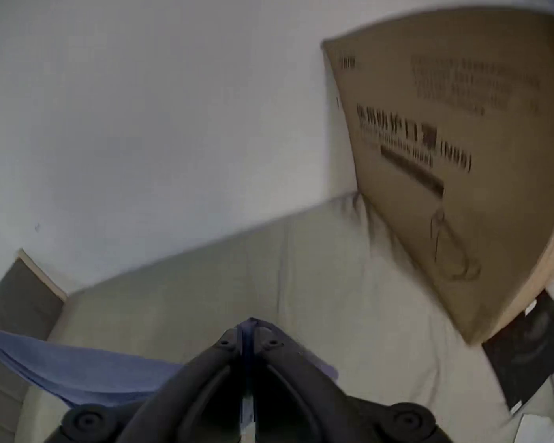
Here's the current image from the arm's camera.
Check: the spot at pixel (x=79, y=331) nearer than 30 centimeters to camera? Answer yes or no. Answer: no
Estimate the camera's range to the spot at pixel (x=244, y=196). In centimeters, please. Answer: Somewhere near 71.0 centimeters.
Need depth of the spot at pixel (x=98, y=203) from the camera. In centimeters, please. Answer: Depth: 61.0 centimeters.
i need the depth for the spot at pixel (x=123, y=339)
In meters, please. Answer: It's 0.488 meters away.
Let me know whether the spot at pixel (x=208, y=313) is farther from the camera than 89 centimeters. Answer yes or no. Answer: no
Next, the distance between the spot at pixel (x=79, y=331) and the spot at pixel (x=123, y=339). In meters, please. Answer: 0.312 meters or so.
